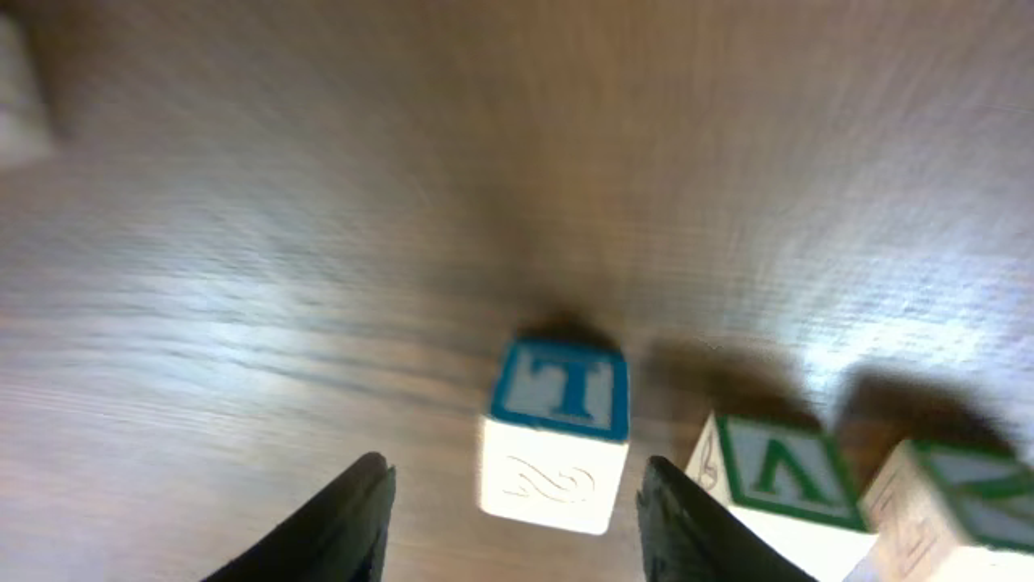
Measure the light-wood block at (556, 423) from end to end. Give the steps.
True size ~ 4.2 cm
Opposite edges: (539, 522), (570, 344)
Size in the image = sqrt((570 - 539)**2 + (522 - 344)**2) = 181 px
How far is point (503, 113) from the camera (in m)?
0.10
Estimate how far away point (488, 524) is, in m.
0.17
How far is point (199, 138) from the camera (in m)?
0.12
